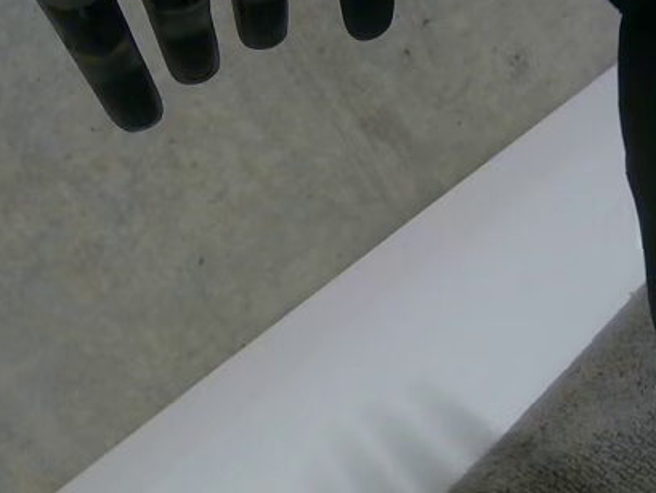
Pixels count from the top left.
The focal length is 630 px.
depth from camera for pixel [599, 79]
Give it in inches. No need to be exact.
29 inches
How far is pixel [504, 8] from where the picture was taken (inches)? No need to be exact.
28 inches
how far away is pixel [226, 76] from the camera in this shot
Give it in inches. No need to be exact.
25 inches
